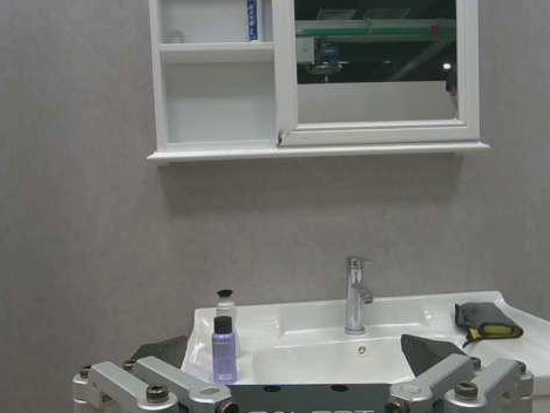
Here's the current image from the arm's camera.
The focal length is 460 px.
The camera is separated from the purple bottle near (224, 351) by 0.82 metres.
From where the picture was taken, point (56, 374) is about 1.13 metres away.
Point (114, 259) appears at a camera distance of 1.13 metres.
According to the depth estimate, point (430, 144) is 1.08 metres from the camera.
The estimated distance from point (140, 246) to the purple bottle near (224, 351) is 0.43 metres.
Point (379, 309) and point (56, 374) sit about 0.83 metres from each other.
